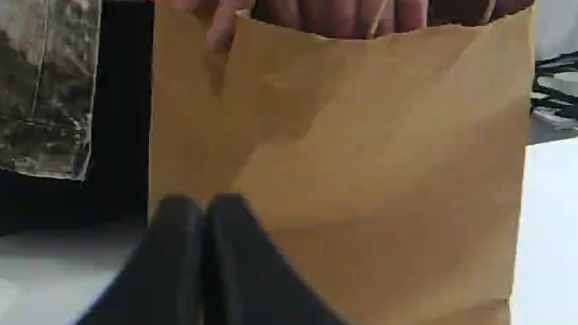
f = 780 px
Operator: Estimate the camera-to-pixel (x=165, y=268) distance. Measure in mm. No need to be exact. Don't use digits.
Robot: ninety-three millimetres
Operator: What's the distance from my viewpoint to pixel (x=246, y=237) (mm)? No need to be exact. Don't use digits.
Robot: one hundred four millimetres
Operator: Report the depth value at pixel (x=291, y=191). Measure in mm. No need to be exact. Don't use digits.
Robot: three hundred seventy-three millimetres
